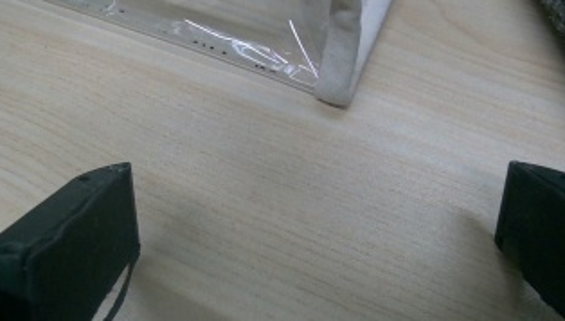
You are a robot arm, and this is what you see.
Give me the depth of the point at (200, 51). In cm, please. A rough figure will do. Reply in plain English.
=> Seen from the camera, the point at (200, 51) lies at a depth of 13 centimetres.
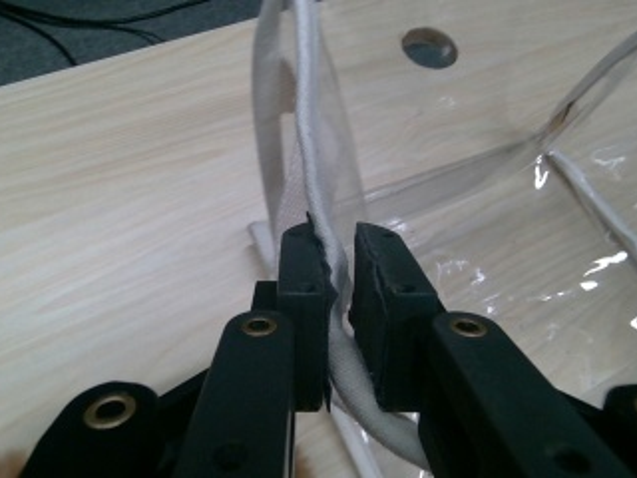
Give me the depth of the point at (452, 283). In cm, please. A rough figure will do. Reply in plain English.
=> Seen from the camera, the point at (452, 283) lies at a depth of 29 centimetres.
